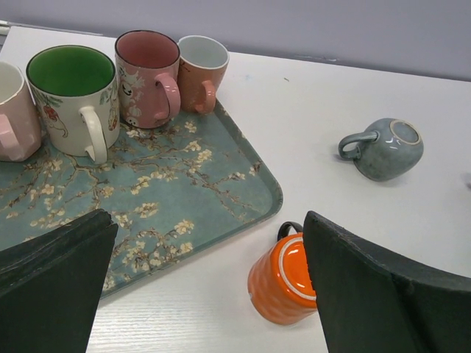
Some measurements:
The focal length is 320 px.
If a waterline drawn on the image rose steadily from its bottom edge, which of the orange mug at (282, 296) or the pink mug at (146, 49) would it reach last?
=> The pink mug.
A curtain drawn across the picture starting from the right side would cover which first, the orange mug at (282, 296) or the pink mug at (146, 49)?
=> The orange mug.
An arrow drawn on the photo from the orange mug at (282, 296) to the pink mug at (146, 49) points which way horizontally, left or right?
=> Left.
